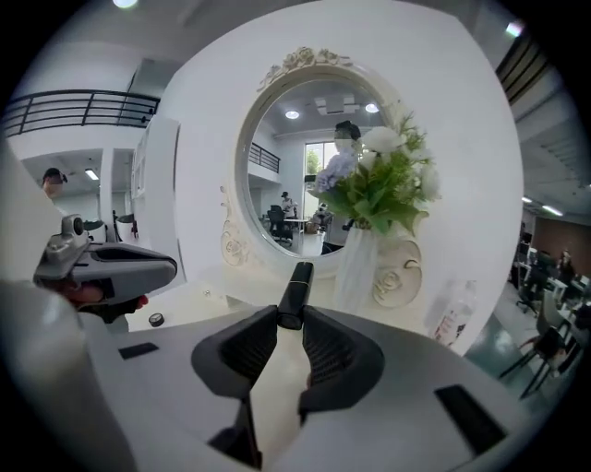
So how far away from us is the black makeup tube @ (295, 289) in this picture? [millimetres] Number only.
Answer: 118
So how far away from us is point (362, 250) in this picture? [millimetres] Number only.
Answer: 229
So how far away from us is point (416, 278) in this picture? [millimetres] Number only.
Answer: 250
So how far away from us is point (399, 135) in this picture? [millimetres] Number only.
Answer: 119
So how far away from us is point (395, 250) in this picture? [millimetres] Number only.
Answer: 269
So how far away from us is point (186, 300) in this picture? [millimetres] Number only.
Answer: 425
